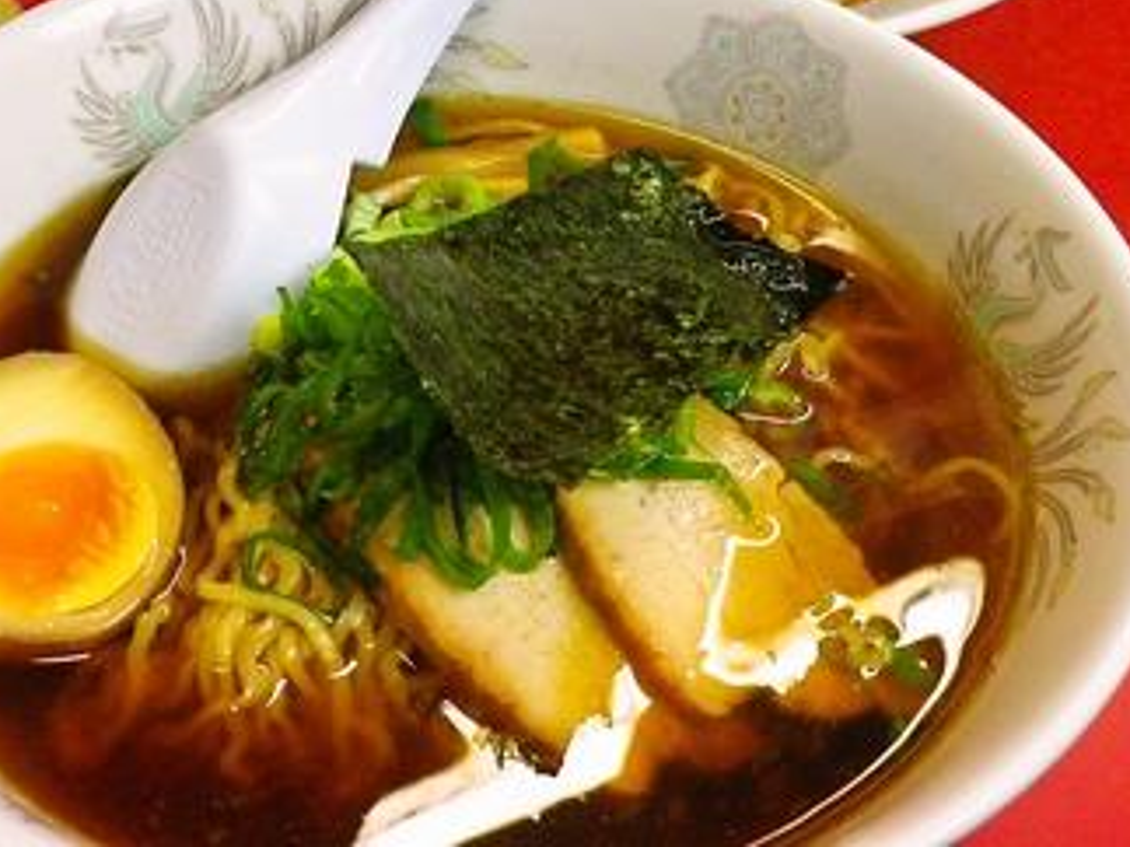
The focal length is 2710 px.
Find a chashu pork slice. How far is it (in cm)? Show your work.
Location: (711, 572)
Edge pixels: (578, 484), (865, 701)
Apparent size = √((865 - 578)² + (701 - 484)²) = 360 px
Real size ≈ 5.2 cm
Distance from the camera = focal length × real size / apparent size = 2710 × 5.2 / 360 = 39.1 cm
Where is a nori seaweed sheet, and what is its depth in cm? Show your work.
Location: (585, 313)
Edge pixels: (400, 344), (837, 271)
Apparent size = √((837 - 400)² + (344 - 271)²) = 443 px
Real size ≈ 6.5 cm
Distance from the camera = focal length × real size / apparent size = 2710 × 6.5 / 443 = 39.8 cm
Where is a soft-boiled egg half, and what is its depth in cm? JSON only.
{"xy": [29, 509], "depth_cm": 40.0}
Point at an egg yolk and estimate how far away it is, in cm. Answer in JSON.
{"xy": [36, 523], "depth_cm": 39.9}
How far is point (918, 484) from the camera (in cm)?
41.1
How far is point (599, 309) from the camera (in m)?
0.400
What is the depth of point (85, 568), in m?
0.397
